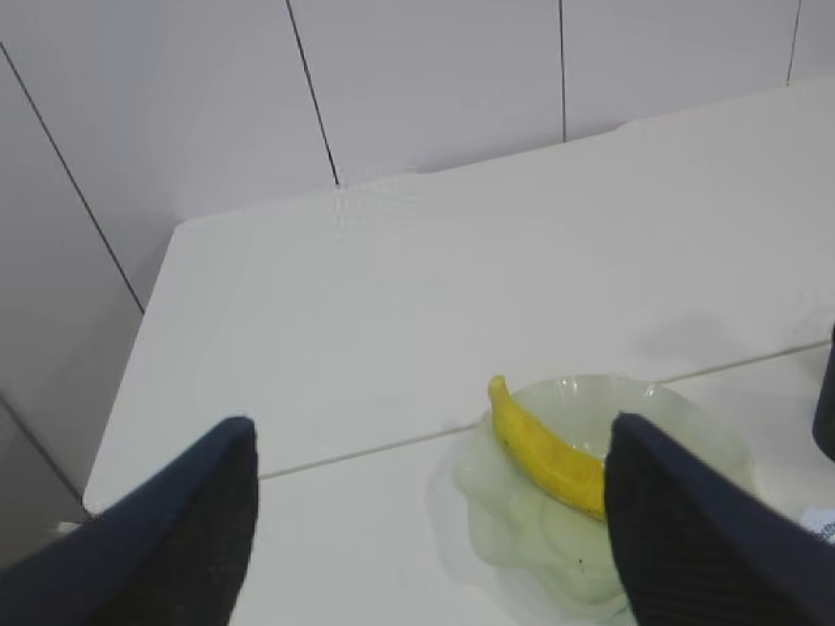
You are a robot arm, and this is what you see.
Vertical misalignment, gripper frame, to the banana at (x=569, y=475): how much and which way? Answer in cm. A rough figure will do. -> Down by 25cm.
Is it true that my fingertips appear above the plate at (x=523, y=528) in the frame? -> Yes.
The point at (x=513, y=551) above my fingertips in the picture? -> No.
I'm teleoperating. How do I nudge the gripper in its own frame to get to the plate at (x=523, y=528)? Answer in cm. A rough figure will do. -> Right by 8cm, down by 29cm and forward by 31cm.
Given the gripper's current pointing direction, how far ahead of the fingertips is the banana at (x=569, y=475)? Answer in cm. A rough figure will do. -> About 33cm.
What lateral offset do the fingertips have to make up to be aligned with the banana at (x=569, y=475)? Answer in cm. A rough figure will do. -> Right by 12cm.
